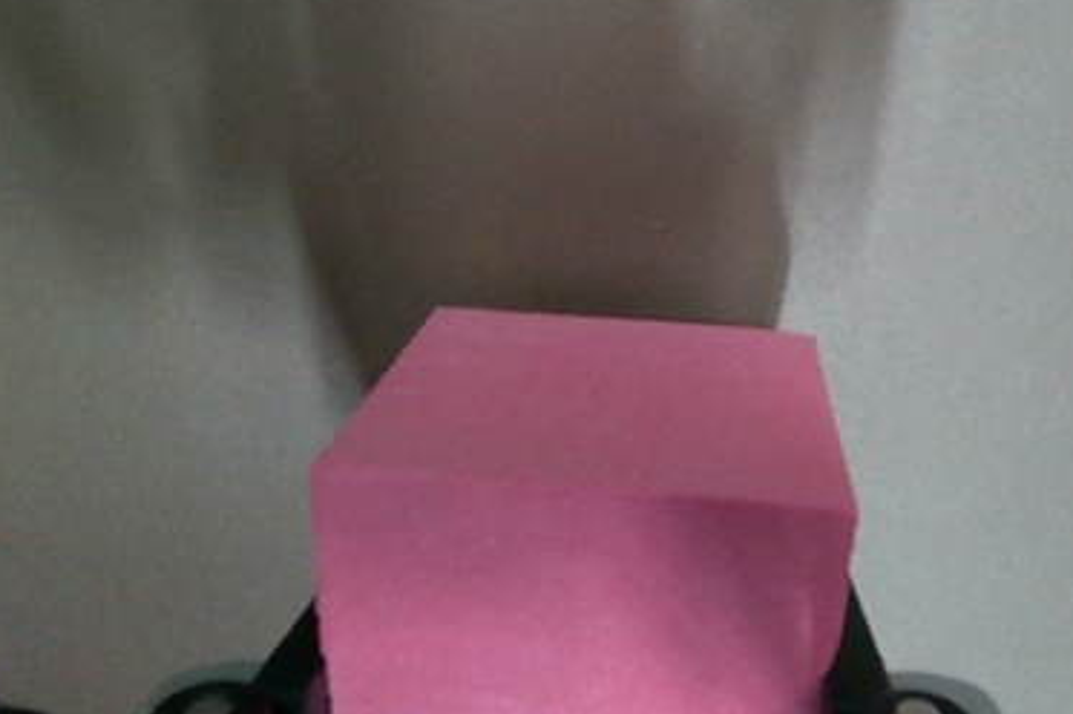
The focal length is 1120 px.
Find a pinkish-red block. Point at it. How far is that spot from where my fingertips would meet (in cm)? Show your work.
Where the fingertips would meet: pixel (594, 644), depth ≈ 16.4 cm
Pinkish-red block: pixel (582, 525), depth ≈ 11.8 cm
Ahead = object depth − fingertip depth = 11.8 − 16.4 = -4.6 cm
Right of the fingertips ≈ 0.2 cm
Down from the fingertips ≈ -3.0 cm
Straight-line distance = √(ahead² + right² + down²) = √((-4.6)² + 0.2² + (-3.0)²) = 5.5 cm
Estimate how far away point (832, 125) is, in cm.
17.2
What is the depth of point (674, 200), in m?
0.18
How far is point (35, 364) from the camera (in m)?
0.18
